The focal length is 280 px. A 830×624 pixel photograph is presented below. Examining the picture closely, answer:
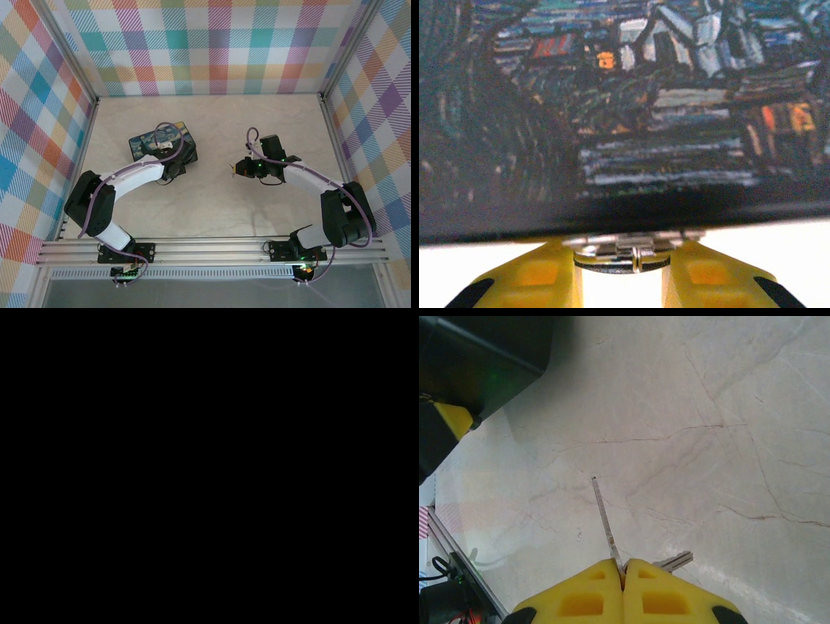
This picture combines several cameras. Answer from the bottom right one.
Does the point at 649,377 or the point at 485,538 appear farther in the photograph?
the point at 485,538

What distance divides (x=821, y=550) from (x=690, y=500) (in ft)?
0.23

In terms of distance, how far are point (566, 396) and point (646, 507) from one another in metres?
0.13

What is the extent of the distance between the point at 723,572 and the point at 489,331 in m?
0.21

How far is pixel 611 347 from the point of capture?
0.713 feet

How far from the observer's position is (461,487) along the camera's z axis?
1.592ft

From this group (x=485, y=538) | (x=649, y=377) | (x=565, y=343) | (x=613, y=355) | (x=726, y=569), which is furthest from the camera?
(x=485, y=538)

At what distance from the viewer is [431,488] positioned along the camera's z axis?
2.177 feet

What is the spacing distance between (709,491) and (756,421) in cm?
4.7

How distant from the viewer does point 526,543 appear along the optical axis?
32.3cm

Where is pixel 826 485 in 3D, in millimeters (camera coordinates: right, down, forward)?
(91, 7, 127)

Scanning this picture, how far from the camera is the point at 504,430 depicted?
14.01 inches

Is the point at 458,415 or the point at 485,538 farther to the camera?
the point at 485,538

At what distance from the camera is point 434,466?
217 millimetres

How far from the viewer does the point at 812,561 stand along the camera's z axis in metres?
0.13

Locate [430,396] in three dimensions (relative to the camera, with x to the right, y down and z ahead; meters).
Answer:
(-0.161, -0.061, 0.226)

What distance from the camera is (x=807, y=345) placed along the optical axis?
13.0 cm

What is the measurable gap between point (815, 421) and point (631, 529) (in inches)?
5.22

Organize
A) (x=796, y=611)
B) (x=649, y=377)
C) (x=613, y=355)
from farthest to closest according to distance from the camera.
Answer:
(x=613, y=355)
(x=649, y=377)
(x=796, y=611)

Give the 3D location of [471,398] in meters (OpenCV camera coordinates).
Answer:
(-0.130, -0.061, 0.234)

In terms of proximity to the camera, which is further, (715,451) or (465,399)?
(465,399)

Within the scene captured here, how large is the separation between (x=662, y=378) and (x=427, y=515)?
2.382 ft

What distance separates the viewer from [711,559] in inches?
6.54
